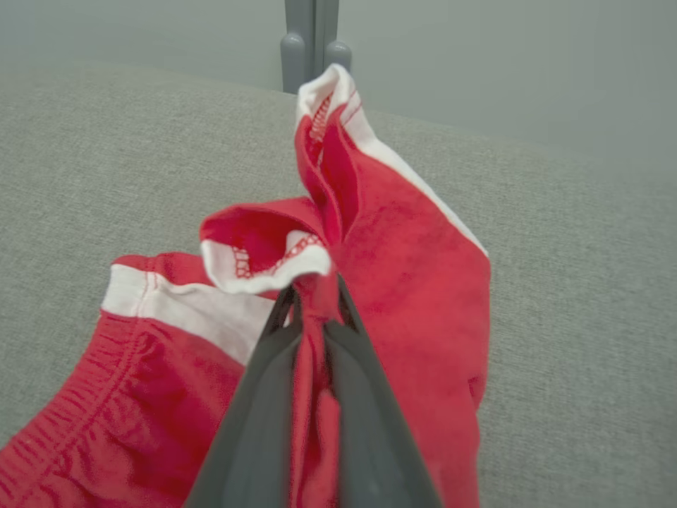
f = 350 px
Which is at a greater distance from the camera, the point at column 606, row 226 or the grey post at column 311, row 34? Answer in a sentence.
Between the point at column 606, row 226 and the grey post at column 311, row 34, the one lying at greater depth is the grey post at column 311, row 34.
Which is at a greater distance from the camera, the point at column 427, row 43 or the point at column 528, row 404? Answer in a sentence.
Between the point at column 427, row 43 and the point at column 528, row 404, the one lying at greater depth is the point at column 427, row 43.
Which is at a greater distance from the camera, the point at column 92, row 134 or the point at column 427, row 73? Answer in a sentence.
Between the point at column 92, row 134 and the point at column 427, row 73, the one lying at greater depth is the point at column 427, row 73.
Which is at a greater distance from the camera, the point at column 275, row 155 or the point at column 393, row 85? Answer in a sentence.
Between the point at column 275, row 155 and the point at column 393, row 85, the one lying at greater depth is the point at column 393, row 85.
